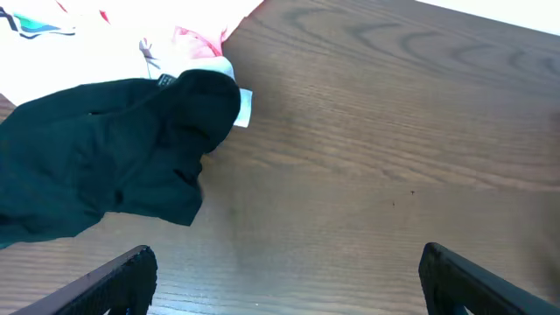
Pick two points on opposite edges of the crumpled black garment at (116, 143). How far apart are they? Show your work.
True size: about 14.6 cm
Endpoints: (109, 82), (125, 212)
Apparent size = sqrt((125 - 109)^2 + (212 - 82)^2) = 131 px
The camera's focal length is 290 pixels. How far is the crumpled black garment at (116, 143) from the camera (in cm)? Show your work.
Depth = focal length * true size / apparent size = 290 * 14.6 / 131 = 32.3 cm
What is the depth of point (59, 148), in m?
0.28
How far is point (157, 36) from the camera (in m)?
0.36
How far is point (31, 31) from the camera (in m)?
0.33
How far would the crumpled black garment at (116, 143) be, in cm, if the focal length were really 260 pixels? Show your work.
Depth = focal length * true size / apparent size = 260 * 14.6 / 131 = 29.0 cm
